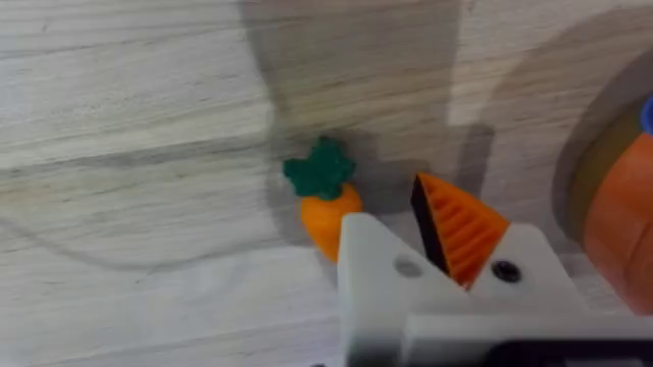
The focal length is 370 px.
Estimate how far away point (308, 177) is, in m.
0.19
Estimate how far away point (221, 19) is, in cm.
15.5
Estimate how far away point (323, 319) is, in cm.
23.2
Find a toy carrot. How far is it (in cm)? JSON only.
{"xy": [318, 173], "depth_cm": 18.6}
